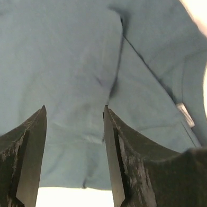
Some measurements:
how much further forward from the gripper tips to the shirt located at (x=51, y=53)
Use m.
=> Looks like 0.155 metres.
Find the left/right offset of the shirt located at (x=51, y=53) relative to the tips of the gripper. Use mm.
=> 41 millimetres to the left to line up with the shirt located at (x=51, y=53).
